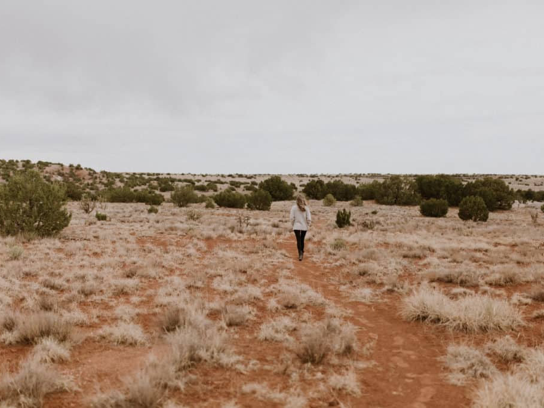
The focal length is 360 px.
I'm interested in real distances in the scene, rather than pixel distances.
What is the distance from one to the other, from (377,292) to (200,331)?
495 centimetres

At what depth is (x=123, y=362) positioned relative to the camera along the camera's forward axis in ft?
16.2

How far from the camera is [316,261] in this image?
1247cm

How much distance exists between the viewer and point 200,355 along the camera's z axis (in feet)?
16.2

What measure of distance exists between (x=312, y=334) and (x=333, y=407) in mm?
1466

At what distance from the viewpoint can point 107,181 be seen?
52.5 m

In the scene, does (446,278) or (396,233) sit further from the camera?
(396,233)

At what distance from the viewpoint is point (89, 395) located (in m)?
4.12

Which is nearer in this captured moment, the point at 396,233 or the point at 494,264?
the point at 494,264

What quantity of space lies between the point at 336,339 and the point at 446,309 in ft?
8.40

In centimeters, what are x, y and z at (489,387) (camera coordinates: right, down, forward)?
(262, 221, 424)

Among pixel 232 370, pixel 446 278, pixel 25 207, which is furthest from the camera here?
pixel 25 207

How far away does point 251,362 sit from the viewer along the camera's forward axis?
198 inches

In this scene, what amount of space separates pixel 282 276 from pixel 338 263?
2758mm

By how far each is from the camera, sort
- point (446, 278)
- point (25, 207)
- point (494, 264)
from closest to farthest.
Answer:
point (446, 278)
point (494, 264)
point (25, 207)

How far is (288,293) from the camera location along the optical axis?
26.7ft

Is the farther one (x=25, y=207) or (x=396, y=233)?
(x=396, y=233)

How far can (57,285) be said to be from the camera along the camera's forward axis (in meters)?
8.19

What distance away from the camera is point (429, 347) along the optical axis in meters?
5.73

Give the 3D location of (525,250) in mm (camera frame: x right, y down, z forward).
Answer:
(9661, 1776, 13353)

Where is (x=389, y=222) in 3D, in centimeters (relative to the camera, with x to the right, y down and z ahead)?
(748, 119, 2265)

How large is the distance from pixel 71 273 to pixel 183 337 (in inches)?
214

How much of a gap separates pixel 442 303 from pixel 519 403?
3347mm
